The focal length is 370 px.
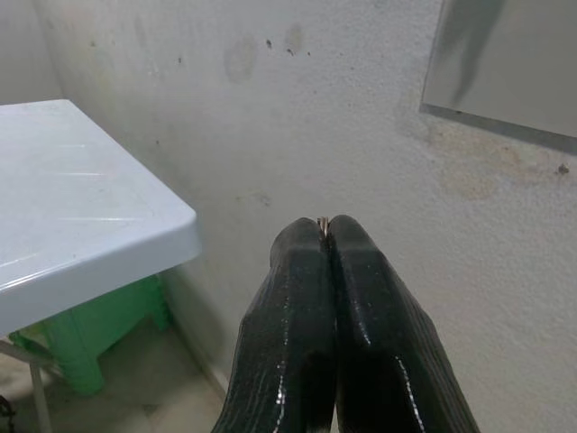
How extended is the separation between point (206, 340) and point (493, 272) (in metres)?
0.760

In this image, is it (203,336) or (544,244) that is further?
(203,336)

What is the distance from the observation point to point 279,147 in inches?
16.46

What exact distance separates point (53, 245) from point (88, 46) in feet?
2.807

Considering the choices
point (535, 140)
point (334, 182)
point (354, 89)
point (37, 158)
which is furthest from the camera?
point (37, 158)

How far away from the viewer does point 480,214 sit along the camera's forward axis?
0.248 m

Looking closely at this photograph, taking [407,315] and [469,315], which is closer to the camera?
[407,315]

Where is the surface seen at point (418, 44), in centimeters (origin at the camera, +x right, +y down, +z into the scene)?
(8.9, -11.3, 24.6)

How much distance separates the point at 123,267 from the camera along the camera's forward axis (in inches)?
12.50

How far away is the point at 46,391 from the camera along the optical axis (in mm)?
959

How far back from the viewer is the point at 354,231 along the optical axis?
86 mm

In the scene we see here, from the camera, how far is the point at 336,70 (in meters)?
0.313

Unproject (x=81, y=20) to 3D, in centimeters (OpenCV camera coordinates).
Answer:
(-53.0, -49.8, 95.0)

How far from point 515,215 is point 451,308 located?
0.097 meters

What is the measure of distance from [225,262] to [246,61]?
1.206ft

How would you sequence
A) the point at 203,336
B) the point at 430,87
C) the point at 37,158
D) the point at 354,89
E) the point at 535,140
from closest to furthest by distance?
the point at 535,140
the point at 430,87
the point at 354,89
the point at 37,158
the point at 203,336

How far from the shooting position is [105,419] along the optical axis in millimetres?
890

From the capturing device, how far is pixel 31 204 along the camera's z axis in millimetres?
393

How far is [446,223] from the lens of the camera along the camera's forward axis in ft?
0.887

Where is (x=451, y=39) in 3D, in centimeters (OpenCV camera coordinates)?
(10.3, -10.8, 22.7)

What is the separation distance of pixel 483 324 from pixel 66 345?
2.855 feet

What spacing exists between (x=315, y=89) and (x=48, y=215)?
294 millimetres

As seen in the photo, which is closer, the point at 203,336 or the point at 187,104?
the point at 187,104
